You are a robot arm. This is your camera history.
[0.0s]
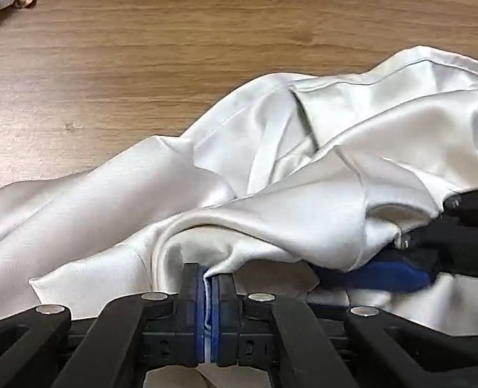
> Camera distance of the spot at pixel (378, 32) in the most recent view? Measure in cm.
Approx. 29.6 centimetres
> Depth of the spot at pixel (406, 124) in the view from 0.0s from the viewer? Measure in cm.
Approx. 23.8 centimetres
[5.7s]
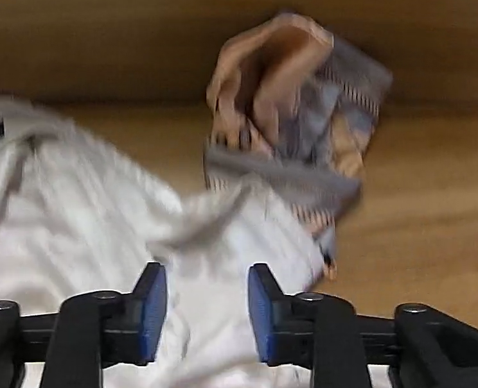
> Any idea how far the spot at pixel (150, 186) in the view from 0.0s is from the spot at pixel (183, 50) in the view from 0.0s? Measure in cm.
Approx. 10.4 centimetres
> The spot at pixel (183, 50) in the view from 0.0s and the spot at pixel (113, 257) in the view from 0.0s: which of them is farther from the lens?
The spot at pixel (183, 50) in the view from 0.0s
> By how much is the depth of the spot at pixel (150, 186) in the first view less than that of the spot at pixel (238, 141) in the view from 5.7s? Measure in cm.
10.2 centimetres
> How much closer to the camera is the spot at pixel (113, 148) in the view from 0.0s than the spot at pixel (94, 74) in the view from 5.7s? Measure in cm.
9.0 centimetres
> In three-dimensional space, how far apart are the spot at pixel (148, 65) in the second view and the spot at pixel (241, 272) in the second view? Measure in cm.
Approx. 15.0 centimetres
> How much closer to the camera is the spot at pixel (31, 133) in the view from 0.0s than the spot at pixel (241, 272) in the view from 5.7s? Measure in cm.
6.0 centimetres
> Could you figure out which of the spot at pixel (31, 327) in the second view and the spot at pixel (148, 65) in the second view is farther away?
The spot at pixel (148, 65) in the second view
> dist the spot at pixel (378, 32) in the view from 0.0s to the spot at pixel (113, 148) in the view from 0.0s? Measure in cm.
Approx. 19.1 centimetres
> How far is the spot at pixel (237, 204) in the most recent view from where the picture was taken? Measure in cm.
Approx. 28.5 centimetres
